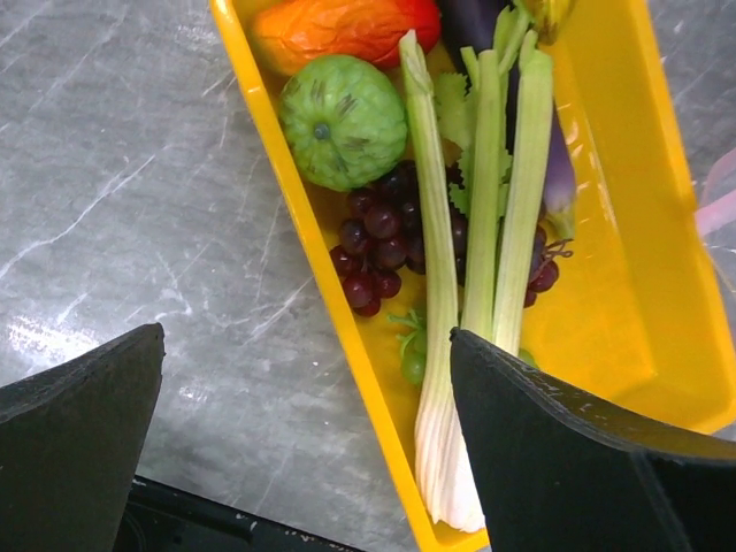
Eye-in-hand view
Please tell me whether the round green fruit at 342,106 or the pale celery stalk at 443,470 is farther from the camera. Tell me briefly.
My answer is the pale celery stalk.
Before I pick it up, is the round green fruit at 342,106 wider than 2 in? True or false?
True
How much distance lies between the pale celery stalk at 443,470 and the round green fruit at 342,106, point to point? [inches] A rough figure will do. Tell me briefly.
They're about 9 in apart.
